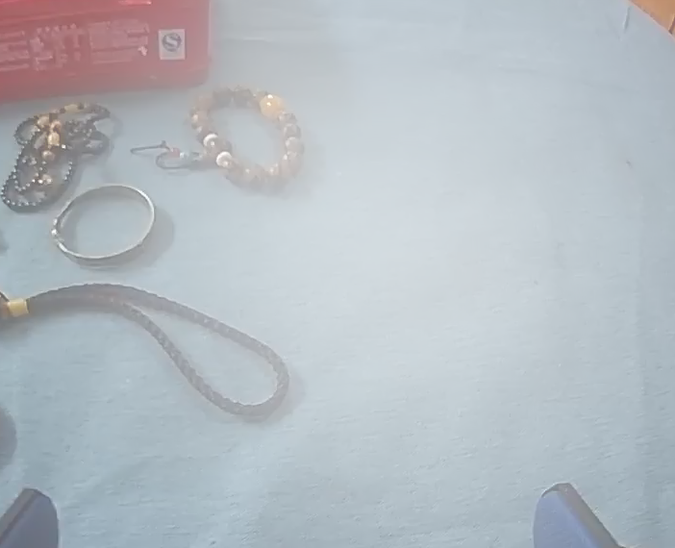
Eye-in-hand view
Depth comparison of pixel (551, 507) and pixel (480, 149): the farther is pixel (480, 149).
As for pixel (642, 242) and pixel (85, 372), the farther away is pixel (642, 242).
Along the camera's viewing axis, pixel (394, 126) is 13 inches out.
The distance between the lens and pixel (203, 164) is 12 inches.
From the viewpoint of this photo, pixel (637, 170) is 14 inches away.
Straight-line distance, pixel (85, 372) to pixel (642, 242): 12 inches.
